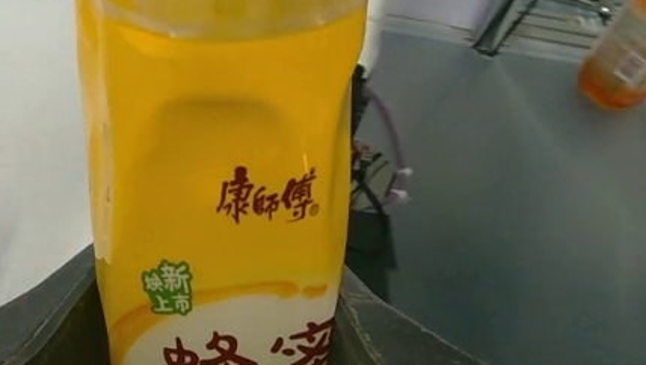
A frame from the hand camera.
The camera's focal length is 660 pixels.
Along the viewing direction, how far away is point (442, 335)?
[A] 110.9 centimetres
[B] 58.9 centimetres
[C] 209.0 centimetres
[B]

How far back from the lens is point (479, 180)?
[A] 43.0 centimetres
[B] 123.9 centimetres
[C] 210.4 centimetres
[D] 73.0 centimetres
[D]

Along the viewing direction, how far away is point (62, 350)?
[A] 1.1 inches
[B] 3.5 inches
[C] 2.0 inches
[B]

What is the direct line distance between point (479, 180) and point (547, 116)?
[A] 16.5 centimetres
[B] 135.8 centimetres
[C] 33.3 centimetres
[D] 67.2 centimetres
[A]

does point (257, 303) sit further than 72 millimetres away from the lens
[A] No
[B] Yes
[B]

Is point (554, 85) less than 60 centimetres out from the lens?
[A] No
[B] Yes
[A]

